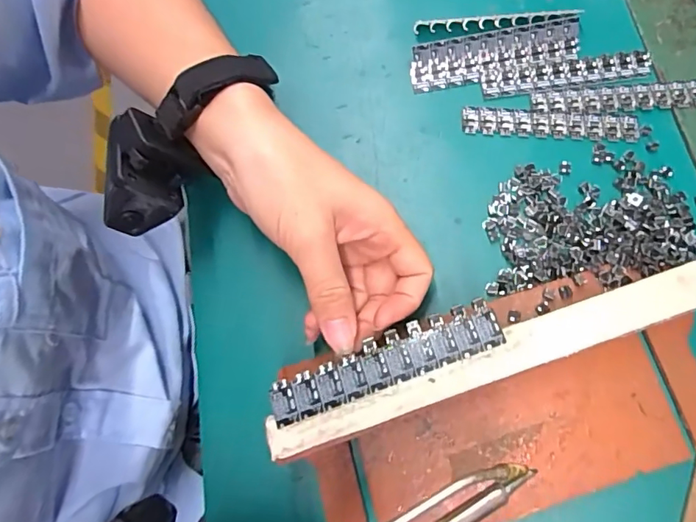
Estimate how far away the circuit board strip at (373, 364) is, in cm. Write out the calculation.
Endpoints: (270, 405), (496, 318)
Physical span ≈ 11.1 cm
Span in pixels = √((496 − 270)² + (405 − 318)²) = 242 px
Focal length ≈ 500 px
Distance from the camera = focal length × physical span / span in pixels = 500 × 11.1 / 242 = 22.9 cm
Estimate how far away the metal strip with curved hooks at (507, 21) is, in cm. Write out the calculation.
Endpoints: (412, 30), (580, 17)
Physical span ≈ 11.1 cm
Span in pixels = √((580 − 412)² + (30 − 17)²) = 169 px
Distance from the camera = focal length × physical span / span in pixels = 500 × 11.1 / 169 = 32.8 cm
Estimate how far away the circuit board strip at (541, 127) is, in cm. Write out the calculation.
Endpoints: (461, 118), (642, 129)
Physical span ≈ 11.3 cm
Span in pixels = √((642 − 461)² + (129 − 118)²) = 181 px
Distance from the camera = focal length × physical span / span in pixels = 500 × 11.3 / 181 = 31.2 cm
